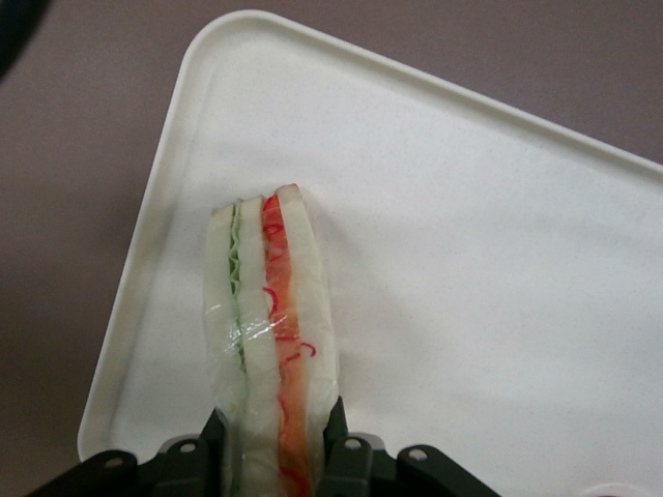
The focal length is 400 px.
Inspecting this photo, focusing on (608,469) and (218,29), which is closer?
(218,29)

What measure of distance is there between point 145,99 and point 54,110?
0.048 meters

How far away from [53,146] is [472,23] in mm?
218

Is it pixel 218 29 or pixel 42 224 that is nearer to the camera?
pixel 218 29

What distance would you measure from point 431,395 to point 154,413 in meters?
0.155

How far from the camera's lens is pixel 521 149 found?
0.641 feet

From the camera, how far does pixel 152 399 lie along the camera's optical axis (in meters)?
0.224

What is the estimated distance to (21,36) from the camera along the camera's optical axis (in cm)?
19.8

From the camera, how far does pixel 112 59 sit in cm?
19.8

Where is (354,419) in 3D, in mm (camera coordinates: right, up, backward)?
(11, -92, -221)

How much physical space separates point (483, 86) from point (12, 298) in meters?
0.271

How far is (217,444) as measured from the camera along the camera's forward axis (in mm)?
119

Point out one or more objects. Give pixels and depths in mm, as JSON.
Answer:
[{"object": "tray", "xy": [497, 259], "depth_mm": 204}, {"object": "wrapped sandwich", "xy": [271, 331], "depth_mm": 161}]

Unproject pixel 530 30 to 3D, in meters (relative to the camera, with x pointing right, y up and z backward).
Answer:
(0.093, 0.105, -0.188)

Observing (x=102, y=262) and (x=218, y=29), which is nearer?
(x=218, y=29)

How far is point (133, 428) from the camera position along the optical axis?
0.745 ft

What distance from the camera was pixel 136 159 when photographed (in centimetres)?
20.5

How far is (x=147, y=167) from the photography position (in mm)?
206
